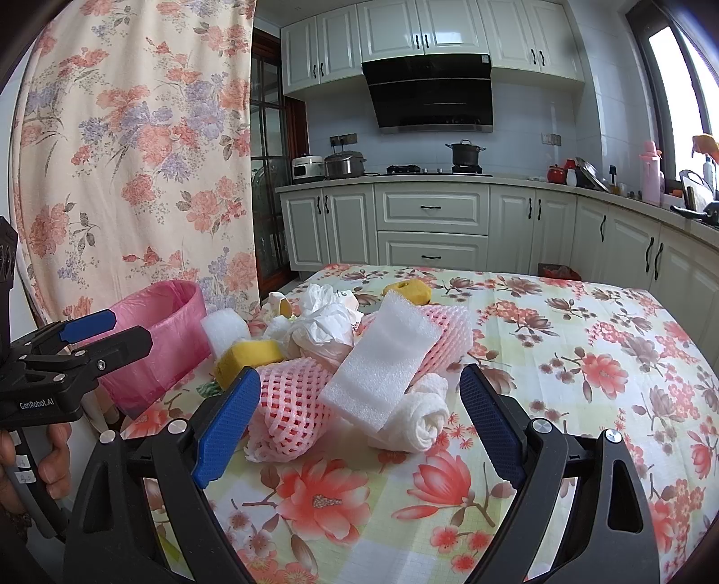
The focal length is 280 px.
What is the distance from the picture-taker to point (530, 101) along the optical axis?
145.0 centimetres

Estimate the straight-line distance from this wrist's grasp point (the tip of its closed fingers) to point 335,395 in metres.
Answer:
0.074

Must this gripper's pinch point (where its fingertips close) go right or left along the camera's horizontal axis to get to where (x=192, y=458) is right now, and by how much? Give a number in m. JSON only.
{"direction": "left", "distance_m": 0.051}

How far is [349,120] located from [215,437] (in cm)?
253.4

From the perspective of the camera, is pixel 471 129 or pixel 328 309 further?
pixel 471 129

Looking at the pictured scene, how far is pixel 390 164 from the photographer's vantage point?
82.26 inches

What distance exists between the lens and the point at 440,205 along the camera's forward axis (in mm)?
1614

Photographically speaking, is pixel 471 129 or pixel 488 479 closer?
pixel 488 479

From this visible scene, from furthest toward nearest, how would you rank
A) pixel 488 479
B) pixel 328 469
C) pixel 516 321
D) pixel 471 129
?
1. pixel 471 129
2. pixel 516 321
3. pixel 328 469
4. pixel 488 479

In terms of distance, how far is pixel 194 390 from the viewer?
0.947 feet

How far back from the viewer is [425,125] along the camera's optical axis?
1804 millimetres

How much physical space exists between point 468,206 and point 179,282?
158.2 cm

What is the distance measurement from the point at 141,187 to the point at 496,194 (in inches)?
66.57

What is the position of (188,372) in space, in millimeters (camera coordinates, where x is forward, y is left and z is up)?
(320, 238, -104)

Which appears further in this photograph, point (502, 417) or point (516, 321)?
point (516, 321)

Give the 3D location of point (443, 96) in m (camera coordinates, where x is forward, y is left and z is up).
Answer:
(1.541, -0.591, 1.437)

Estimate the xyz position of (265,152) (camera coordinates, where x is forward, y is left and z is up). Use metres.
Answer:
(2.026, 0.814, 1.230)

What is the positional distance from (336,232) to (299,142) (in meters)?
1.087

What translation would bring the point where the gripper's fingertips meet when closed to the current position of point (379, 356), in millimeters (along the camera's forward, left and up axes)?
(79, -13, -9)

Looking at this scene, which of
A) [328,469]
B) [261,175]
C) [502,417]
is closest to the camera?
[502,417]

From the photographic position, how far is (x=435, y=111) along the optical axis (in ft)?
5.492

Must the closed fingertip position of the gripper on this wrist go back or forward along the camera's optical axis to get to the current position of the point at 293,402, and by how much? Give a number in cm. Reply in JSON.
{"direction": "forward", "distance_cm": 5.9}

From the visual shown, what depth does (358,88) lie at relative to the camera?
1.824 m

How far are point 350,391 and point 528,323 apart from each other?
30.2 cm

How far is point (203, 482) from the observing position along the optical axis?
56 mm

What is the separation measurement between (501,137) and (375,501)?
7.585 feet

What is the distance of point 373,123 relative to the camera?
1.999 m
